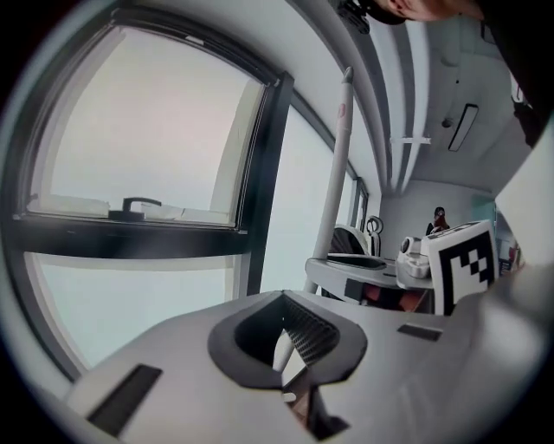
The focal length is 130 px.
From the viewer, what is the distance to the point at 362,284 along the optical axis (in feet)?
0.334

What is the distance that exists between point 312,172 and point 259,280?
0.819 meters

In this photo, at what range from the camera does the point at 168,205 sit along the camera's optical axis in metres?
0.361

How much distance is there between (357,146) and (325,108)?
51.9cm

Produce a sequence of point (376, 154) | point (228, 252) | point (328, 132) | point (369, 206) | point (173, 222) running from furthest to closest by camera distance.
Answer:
point (369, 206)
point (376, 154)
point (328, 132)
point (228, 252)
point (173, 222)

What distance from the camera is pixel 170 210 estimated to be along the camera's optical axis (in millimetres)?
369

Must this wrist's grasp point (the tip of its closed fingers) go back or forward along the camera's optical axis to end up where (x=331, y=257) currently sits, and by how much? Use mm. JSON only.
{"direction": "forward", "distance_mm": 57}

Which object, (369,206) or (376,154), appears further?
(369,206)

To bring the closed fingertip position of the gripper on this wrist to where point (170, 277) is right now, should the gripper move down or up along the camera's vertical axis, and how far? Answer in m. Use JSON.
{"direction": "down", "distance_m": 0.135}

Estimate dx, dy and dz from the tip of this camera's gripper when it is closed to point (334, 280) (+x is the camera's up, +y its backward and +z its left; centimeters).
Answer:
(-0.5, -1.6, -5.0)

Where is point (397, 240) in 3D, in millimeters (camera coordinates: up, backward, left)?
(-360, -2364, -2697)

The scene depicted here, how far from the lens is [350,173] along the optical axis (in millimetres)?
1516

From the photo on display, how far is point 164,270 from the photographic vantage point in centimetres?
36.0

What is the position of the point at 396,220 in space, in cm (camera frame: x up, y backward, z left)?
(9.4, -241.2, -267.9)

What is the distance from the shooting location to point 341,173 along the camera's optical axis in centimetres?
14.4

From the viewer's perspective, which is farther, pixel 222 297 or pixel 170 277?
pixel 222 297

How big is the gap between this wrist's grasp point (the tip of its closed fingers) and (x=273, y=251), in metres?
0.643

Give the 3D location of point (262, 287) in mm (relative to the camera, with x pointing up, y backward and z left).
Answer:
(-365, -716, 95)

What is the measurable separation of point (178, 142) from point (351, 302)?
0.589 metres

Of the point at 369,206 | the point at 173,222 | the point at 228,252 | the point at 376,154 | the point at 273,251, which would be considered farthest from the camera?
the point at 369,206

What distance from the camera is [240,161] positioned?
0.509 m

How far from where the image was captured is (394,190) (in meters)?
2.217

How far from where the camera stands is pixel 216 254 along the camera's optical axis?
1.469ft

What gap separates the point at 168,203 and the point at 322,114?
104.0 centimetres

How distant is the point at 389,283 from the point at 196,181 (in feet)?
1.806

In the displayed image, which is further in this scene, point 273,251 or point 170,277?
point 273,251

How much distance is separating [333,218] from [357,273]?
2.66 inches
